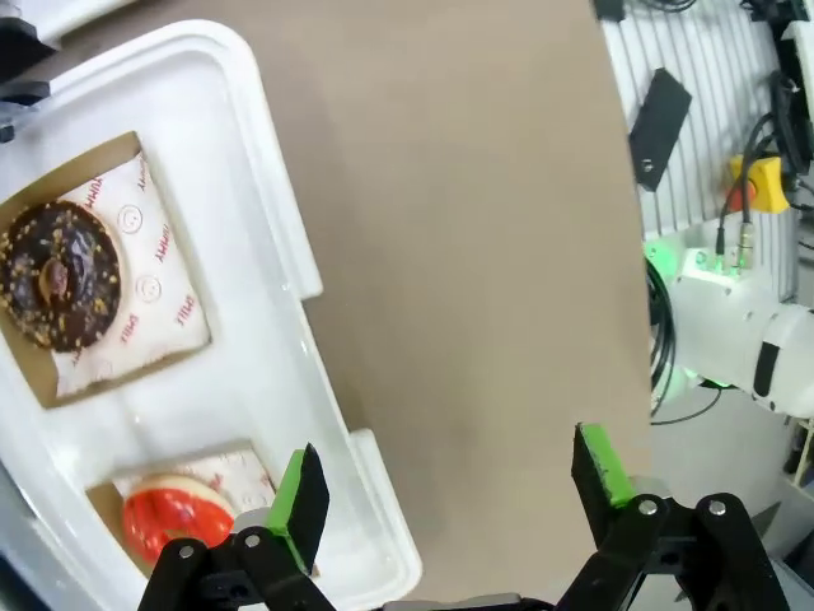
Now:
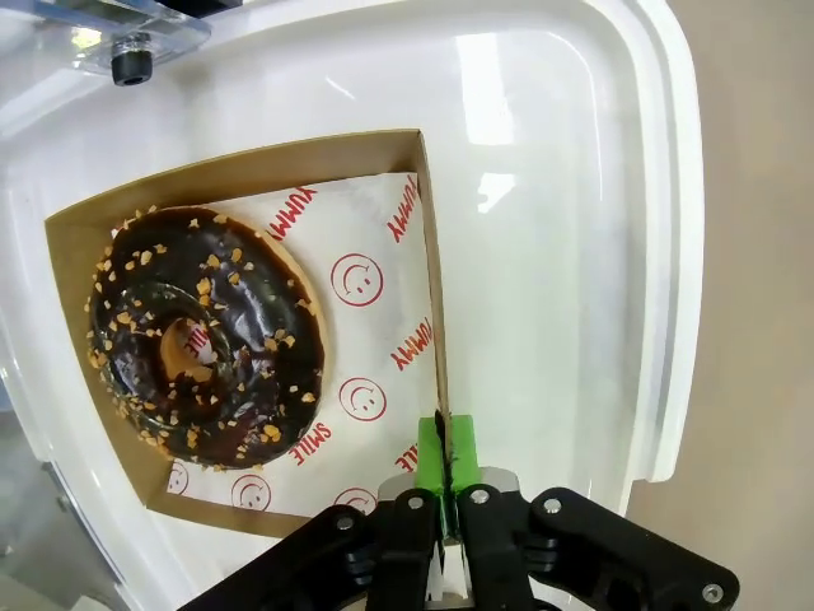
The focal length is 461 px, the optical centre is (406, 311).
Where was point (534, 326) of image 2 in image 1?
[223, 216]
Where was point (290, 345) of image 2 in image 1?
[99, 250]
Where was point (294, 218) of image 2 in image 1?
[95, 196]
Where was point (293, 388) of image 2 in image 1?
[104, 274]
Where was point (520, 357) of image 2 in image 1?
[221, 236]
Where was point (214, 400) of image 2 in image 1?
[69, 294]
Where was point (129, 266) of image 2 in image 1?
[19, 237]
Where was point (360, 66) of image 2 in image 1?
[111, 110]
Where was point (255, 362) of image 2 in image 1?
[84, 264]
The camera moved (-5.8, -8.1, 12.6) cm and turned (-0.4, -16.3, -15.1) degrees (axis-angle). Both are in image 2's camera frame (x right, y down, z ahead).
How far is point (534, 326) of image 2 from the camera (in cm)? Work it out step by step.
Match in image 1: (223, 216)
Lens distortion: too large to triangulate
Estimated depth ≈ 15.1 cm
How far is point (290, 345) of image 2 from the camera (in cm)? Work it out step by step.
Match in image 1: (99, 250)
Lens distortion: too large to triangulate
Estimated depth ≈ 13.1 cm
